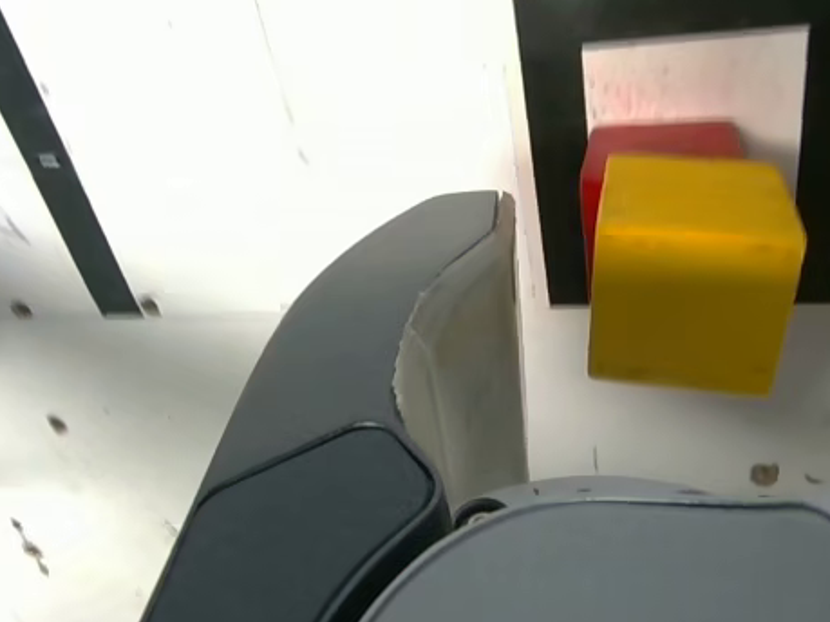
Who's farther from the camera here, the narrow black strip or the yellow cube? the narrow black strip
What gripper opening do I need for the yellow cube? 4.0 cm
